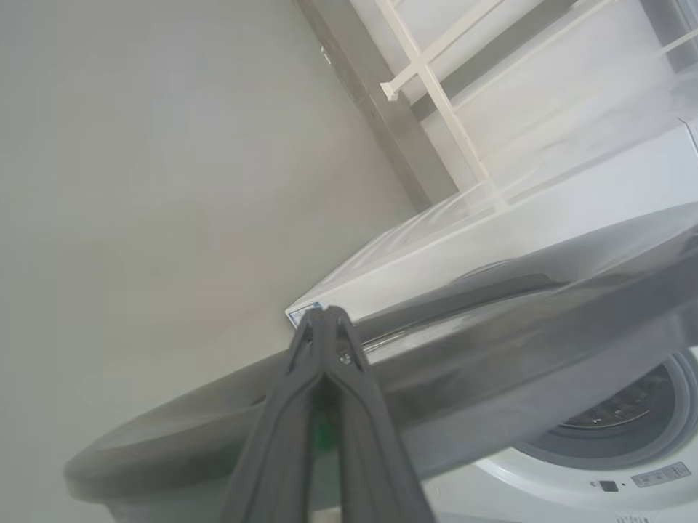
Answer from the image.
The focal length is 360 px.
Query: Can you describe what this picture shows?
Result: A tilted view past a pair of gripper fingers shows a large grey rim in front of a white front-loading washing machine, with a plain wall and some pale bars behind.
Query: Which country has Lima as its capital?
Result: Lima is the capital of Peru.
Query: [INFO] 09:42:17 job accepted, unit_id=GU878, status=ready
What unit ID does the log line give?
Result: The unit ID is GU878.
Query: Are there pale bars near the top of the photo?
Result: Yes, there are pale bars near the top.
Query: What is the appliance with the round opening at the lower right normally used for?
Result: It is normally used for washing clothes.
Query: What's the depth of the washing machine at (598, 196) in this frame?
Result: approx. 379 millimeters
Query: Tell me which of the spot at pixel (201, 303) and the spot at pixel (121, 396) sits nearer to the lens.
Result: the spot at pixel (121, 396)
